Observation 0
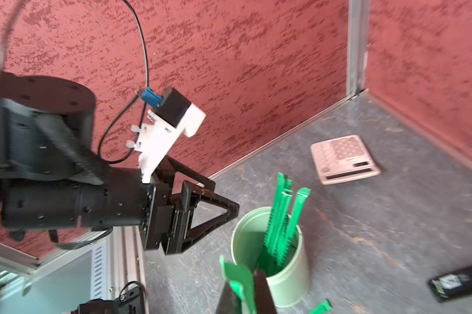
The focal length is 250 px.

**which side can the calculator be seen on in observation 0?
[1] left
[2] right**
2

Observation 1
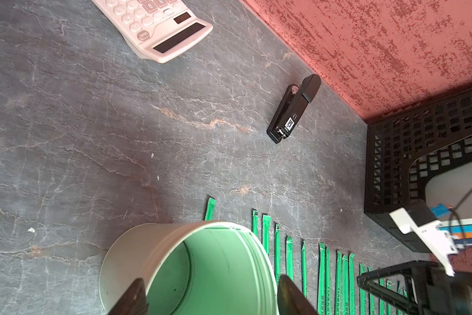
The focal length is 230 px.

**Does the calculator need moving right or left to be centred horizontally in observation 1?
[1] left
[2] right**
2

